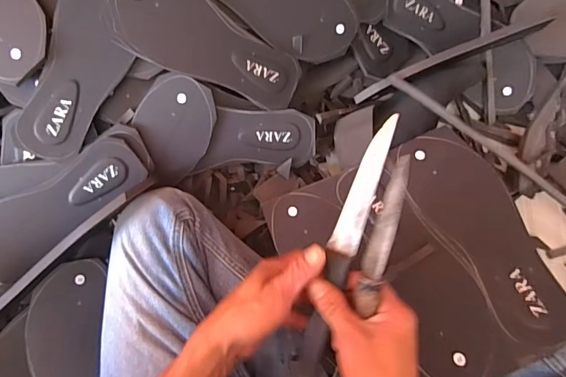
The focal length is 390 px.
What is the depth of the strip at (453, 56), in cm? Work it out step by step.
Edge pixels: (353, 99), (551, 18)
Physical size ≈ 27.6 cm
Size in the image = √((551 - 353)² + (99 - 18)²) = 214 px
Distance from the camera = focal length · physical size / size in the image = 390 · 27.6 / 214 = 50.3 cm
